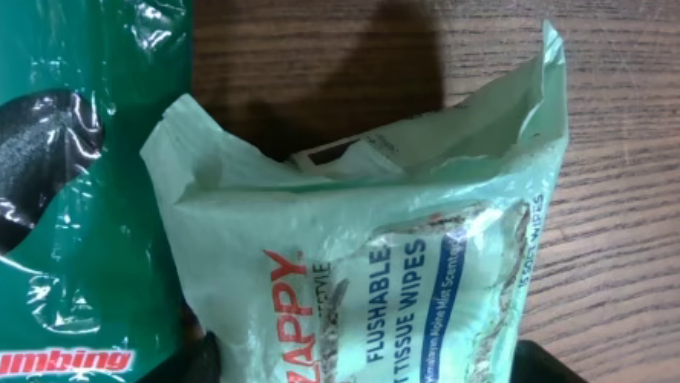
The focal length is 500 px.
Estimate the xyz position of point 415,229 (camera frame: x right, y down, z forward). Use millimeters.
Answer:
(12, 6, 79)

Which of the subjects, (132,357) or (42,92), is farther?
(132,357)

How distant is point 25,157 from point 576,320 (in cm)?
16.3

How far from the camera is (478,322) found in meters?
0.100

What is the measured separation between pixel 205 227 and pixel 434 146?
40mm

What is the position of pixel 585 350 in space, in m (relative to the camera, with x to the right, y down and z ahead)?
(0.089, 0.057, 0.176)

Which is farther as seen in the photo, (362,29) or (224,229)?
(362,29)

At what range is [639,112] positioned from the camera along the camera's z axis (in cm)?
13.0

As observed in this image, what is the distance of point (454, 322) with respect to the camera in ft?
0.320

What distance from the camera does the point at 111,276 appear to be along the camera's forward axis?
93 mm

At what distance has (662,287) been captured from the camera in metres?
0.172

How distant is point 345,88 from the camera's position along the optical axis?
0.336ft

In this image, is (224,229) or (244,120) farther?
(244,120)

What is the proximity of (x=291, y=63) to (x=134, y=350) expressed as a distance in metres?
0.065

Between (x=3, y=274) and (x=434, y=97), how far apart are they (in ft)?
0.289

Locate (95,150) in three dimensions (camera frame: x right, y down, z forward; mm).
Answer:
(-40, -7, 83)

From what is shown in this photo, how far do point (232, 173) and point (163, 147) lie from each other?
0.037 ft

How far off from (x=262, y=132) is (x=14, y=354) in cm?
6.1

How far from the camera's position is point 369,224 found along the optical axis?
7.7 centimetres

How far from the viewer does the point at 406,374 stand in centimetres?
10.3

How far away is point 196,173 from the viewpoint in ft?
0.253
